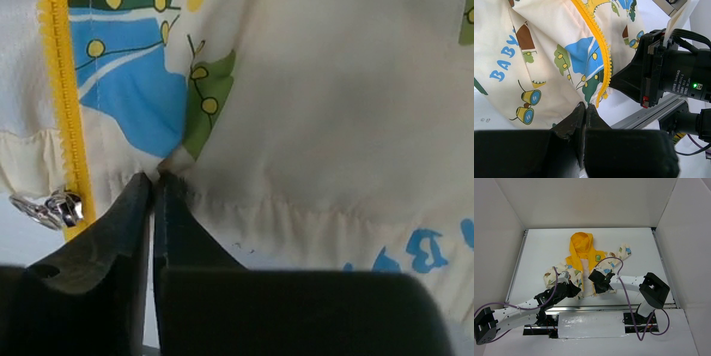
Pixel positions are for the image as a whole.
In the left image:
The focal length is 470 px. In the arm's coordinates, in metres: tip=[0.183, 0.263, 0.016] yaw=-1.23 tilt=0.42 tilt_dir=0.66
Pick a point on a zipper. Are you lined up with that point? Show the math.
Zipper: at (54, 21)
Spot straight below the gripper: (155, 186)
Offset right in the image ≈ -0.025 m
Offset up in the image ≈ 0.053 m
Image right, in the arm's axes = (cos(yaw), sin(yaw)) = (cos(-1.23), sin(-1.23)) = (0.334, -0.942)
Image up, in the arm's axes = (-sin(yaw), cos(yaw)) = (0.942, 0.334)
Move = offset right · image right + offset up · image up = -0.025 · (0.334, -0.942) + 0.053 · (0.942, 0.334) = (0.042, 0.041) m
Goal = tip + move = (0.183, 0.263) + (0.042, 0.041) = (0.225, 0.304) m
Length of the move = √(0.042² + 0.041²) = 0.059 m
Lined up (within 0.02 m)? 0.059 ≥ 0.02, so no
